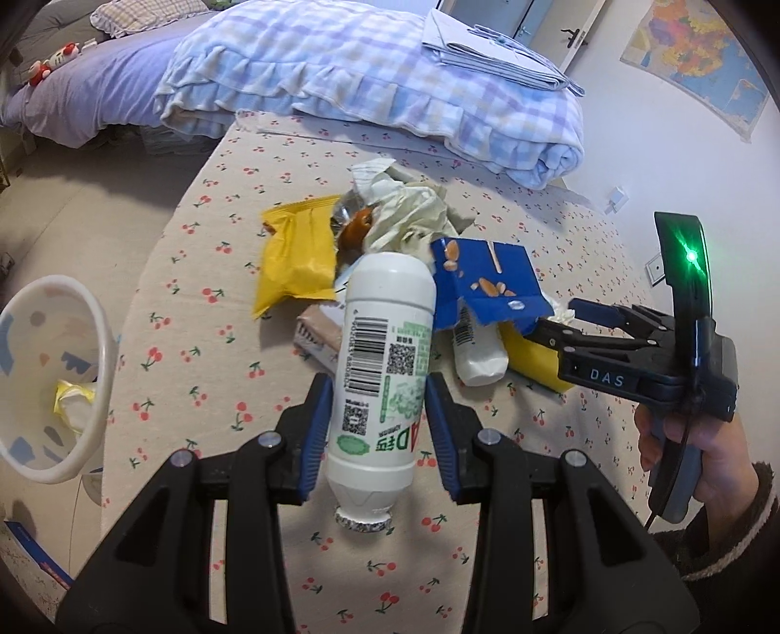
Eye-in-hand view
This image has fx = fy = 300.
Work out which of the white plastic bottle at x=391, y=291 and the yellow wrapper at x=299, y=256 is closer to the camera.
The white plastic bottle, I think.
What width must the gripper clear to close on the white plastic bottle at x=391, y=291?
I'd put it at 3.4 centimetres.
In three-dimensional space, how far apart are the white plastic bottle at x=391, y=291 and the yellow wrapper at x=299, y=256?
Estimated: 10.2 centimetres.
